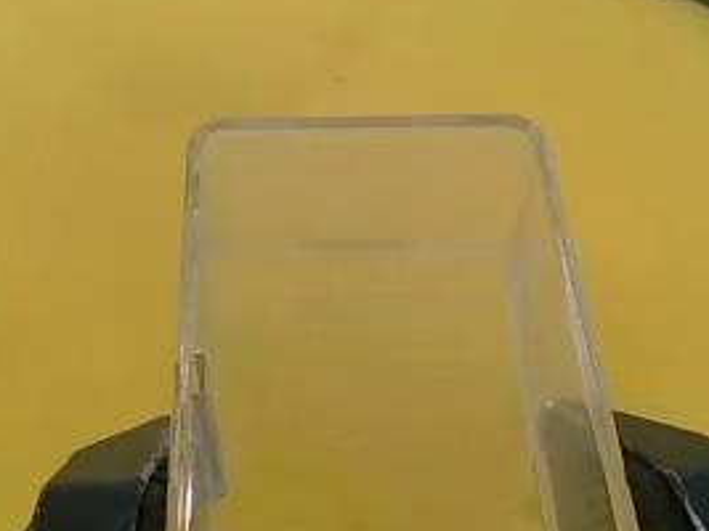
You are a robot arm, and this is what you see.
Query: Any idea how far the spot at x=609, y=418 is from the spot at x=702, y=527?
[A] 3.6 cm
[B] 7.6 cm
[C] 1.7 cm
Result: C
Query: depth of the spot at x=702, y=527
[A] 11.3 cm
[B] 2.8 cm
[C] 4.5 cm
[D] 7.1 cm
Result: D
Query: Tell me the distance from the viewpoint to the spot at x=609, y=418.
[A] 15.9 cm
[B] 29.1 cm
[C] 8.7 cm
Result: C
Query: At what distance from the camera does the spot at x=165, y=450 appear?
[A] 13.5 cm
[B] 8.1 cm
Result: B
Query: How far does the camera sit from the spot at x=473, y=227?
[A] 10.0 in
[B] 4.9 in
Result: B
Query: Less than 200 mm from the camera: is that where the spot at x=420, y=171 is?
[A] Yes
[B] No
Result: A
